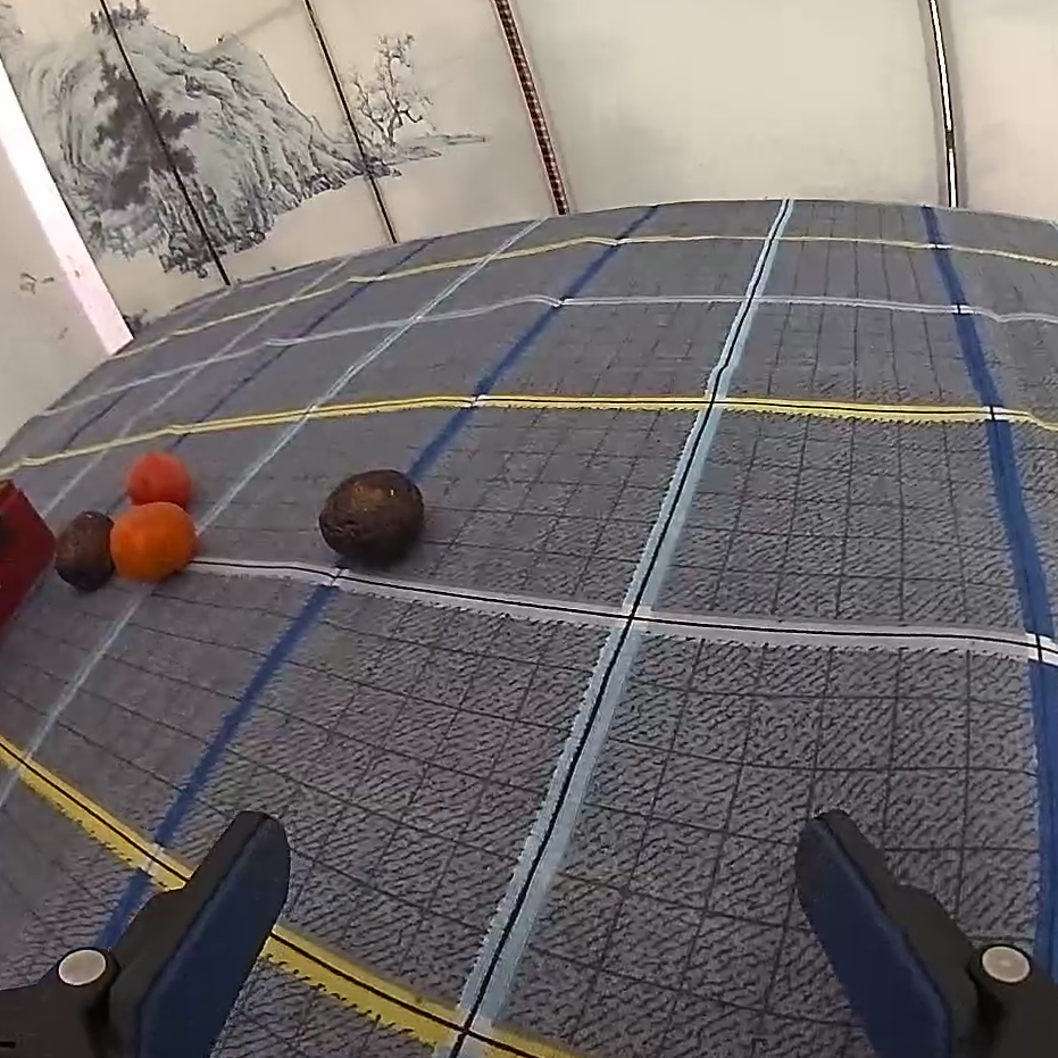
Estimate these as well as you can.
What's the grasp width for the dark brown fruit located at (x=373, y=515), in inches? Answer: 1.3 in
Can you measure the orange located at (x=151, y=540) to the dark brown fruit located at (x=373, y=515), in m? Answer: 0.106 m
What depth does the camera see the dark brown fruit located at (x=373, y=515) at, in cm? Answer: 21.6 cm
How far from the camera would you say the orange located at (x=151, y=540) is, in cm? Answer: 24.6 cm
